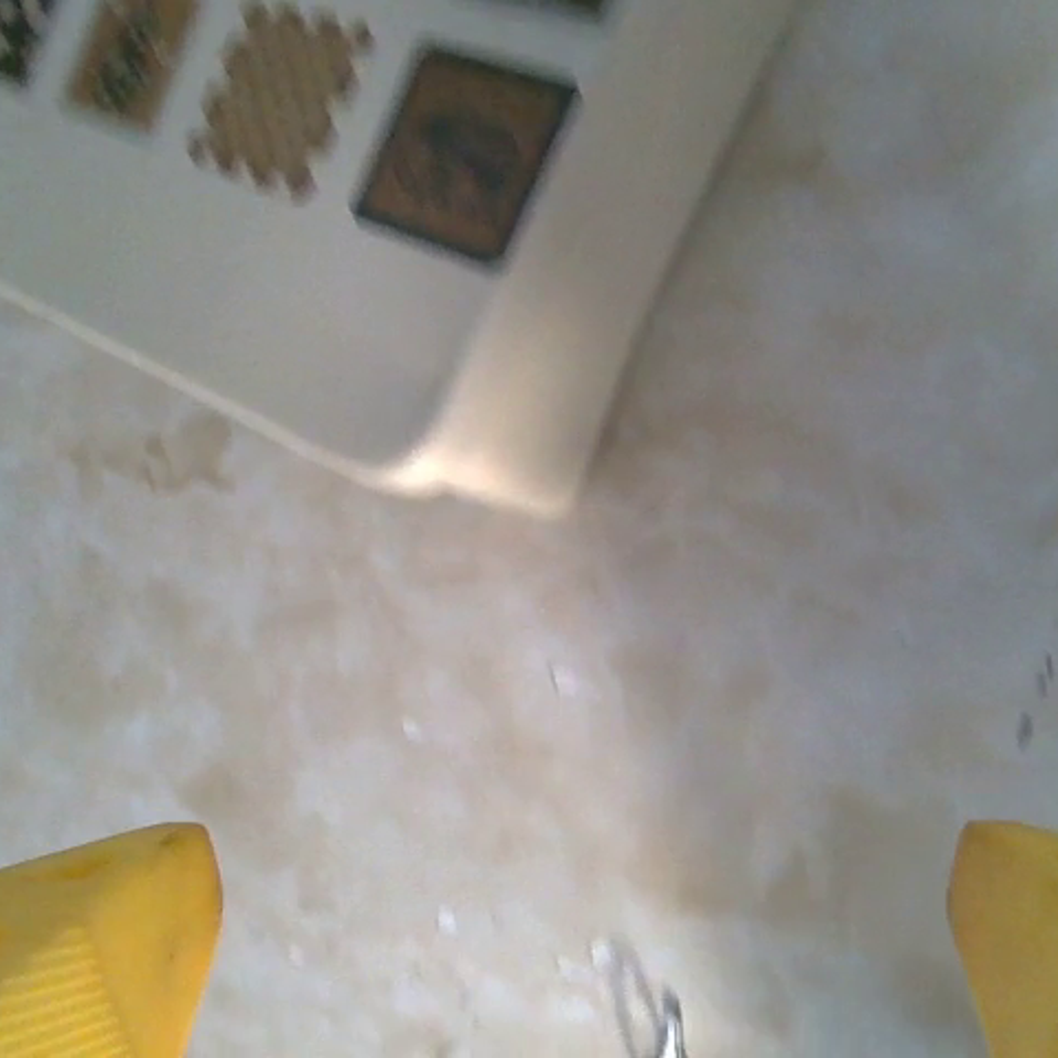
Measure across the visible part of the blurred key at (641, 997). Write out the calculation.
Physical span ≈ 1.6 cm
Opposite edges: (614, 1008), (668, 988)
Span in pixels = √((668 − 614)² + (1008 − 988)²) = 58 px
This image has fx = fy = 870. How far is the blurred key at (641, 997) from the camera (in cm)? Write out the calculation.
Depth = focal length × physical span / span in pixels = 870 × 1.6 / 58 = 24.0 cm
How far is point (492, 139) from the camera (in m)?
0.167
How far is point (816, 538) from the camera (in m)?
0.220
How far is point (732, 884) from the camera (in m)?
0.219
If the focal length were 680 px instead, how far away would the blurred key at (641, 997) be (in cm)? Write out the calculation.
Depth = focal length × physical span / span in pixels = 680 × 1.6 / 58 = 18.8 cm
